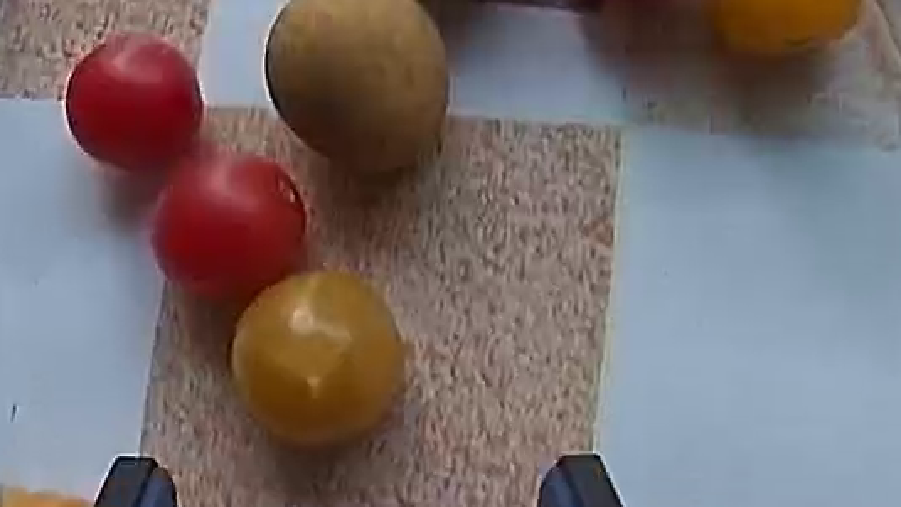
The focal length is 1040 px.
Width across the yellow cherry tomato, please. I'd estimate 2.2 cm.
